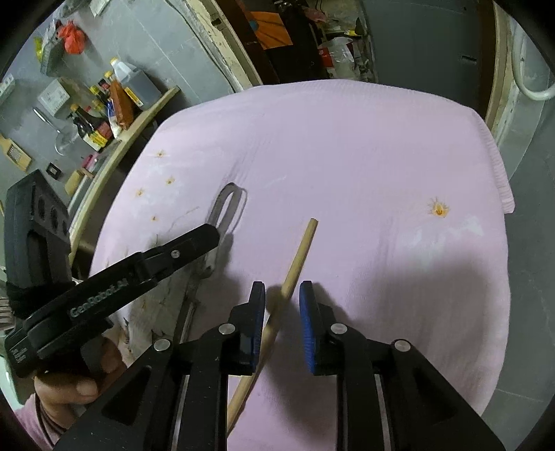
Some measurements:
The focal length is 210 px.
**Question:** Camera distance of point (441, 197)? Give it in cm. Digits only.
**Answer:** 10.6

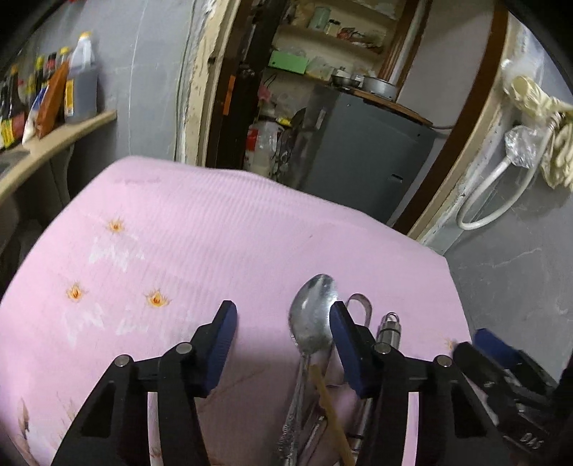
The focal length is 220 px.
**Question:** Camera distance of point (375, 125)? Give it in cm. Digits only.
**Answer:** 69.5

